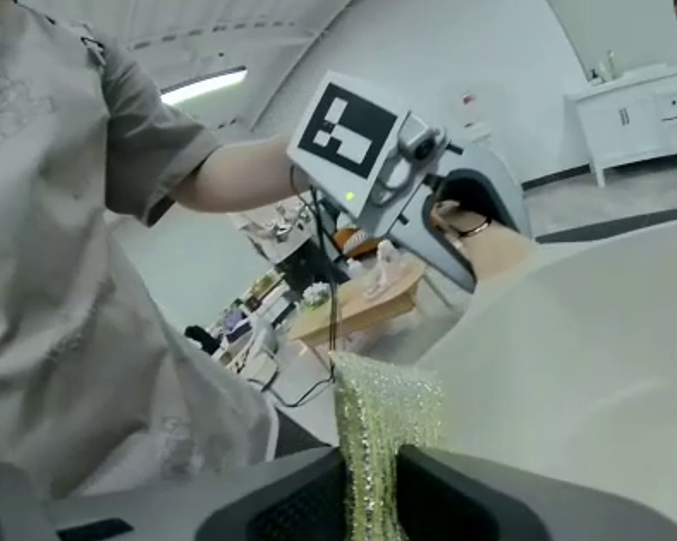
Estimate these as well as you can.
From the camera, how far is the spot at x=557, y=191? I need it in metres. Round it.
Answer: 2.0 meters
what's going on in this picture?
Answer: a gripper holds a sparkly yellow-green scrubbing pad next to a smooth white surface, while a person in a light short-sleeved top has a hand in another gripper-like device with a black and white marker, in a room with tables and cabinets.
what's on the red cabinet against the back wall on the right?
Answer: the cabinet on the right is actually white, and there are a few small bottle-like items on top of it.
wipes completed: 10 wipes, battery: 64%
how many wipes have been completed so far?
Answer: 10 wipes have been completed so far.
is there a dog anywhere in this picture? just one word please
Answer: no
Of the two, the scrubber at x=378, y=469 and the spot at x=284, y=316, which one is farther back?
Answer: The spot at x=284, y=316
